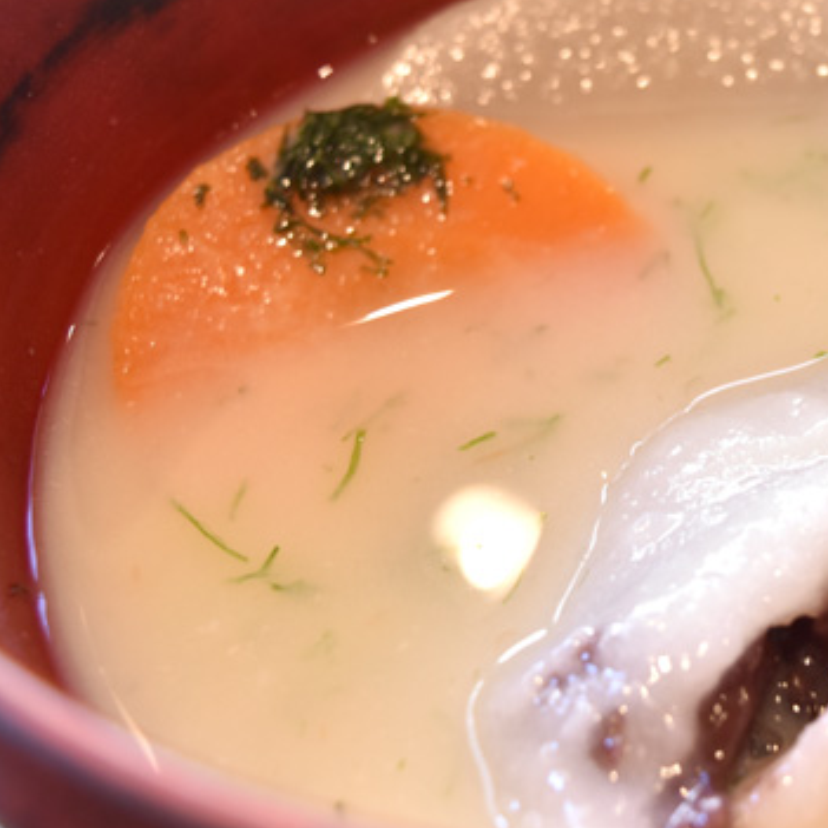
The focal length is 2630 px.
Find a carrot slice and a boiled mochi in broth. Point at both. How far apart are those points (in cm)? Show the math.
Carrot slice: pixel (369, 263), depth ≈ 19.4 cm
Boiled mochi in broth: pixel (819, 539), depth ≈ 16.7 cm
Offset in the image plane ≈ 3.7 cm
Depth offset = 19.4 - 16.7 = 2.7 cm
Straight-line distance = √(offset in the image plane² + depth offset²) = √(3.7² + 2.7²) = 4.6 cm
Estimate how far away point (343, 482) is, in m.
0.183
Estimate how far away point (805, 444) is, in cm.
17.9
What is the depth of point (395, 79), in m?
0.208
